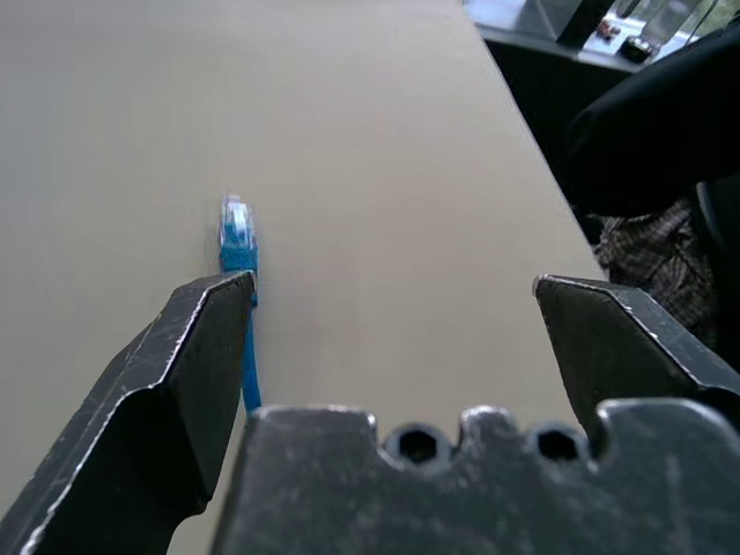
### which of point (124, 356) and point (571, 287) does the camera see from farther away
point (571, 287)

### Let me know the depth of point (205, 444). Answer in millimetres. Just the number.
68

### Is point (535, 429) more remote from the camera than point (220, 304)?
No.

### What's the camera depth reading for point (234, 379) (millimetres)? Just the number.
83

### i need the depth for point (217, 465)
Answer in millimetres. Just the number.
72

